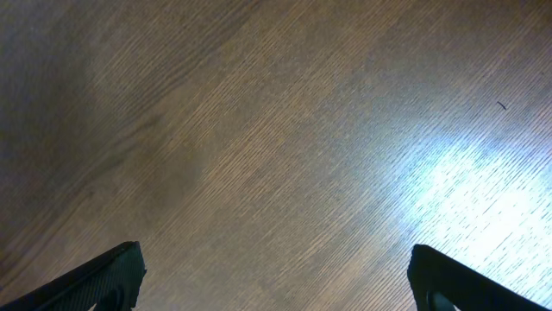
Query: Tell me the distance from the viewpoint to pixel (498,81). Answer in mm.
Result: 247
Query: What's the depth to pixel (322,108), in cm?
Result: 25.4
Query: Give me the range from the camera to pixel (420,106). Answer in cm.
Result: 25.0
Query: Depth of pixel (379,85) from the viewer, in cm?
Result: 25.2
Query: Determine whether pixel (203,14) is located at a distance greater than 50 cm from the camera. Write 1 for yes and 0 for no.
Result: 0
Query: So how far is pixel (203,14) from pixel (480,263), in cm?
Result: 34.0
